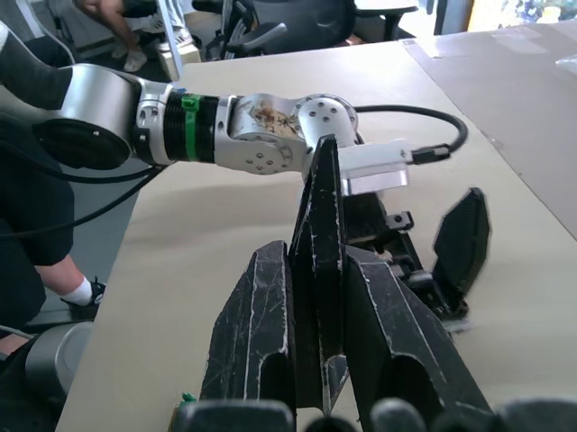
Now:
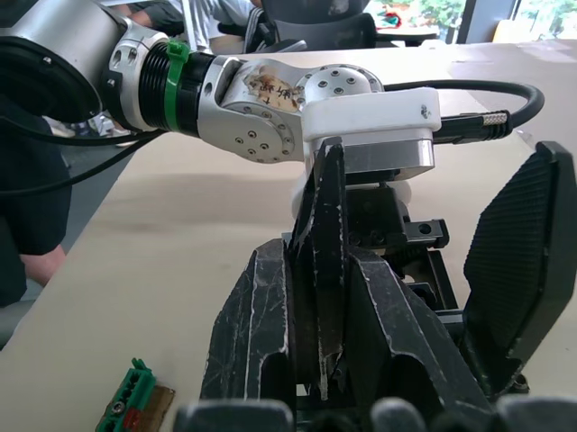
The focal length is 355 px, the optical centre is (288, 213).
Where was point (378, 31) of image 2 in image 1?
[357, 7]
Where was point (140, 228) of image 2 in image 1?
[167, 246]
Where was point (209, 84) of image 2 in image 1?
[220, 122]
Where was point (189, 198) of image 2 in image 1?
[205, 215]
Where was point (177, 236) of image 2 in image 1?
[201, 252]
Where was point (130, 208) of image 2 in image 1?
[154, 227]
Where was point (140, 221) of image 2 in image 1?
[166, 240]
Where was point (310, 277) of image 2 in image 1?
on the gripper
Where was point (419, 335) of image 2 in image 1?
on the gripper
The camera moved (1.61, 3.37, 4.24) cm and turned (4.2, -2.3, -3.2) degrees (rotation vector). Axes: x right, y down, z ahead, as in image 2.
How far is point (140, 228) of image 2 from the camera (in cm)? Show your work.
Same point in image 1: (167, 246)
Lens distortion: small
Without the rotation = (167, 246) rotated by (-4.2, 2.3, 3.2) degrees = (179, 265)
Shift in x = 179 - 140 = 39 px
Pixels from centre = 179 - 288 = -109 px
Depth = (focal length * move right - pixels from centre * move ahead) / shift = (355 * 1.61 - (-109) * 4.24) / 39 = (571.55 - (-462.16)) / 39 = 1033.71 / 39 = 26.5 cm
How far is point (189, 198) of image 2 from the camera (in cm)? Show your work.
Same point in image 1: (205, 215)
Lens distortion: small
Without the rotation = (205, 215) rotated by (-4.2, 2.3, 3.2) degrees = (219, 237)
Shift in y = 237 - 198 = 39 px
Pixels from centre = 237 - 213 = 24 px
Depth = (focal length * move down - pixels from centre * move ahead) / shift = (355 * 3.37 - 24 * 4.24) / 39 = (1196.35 - 101.76) / 39 = 1094.59 / 39 = 28.1 cm
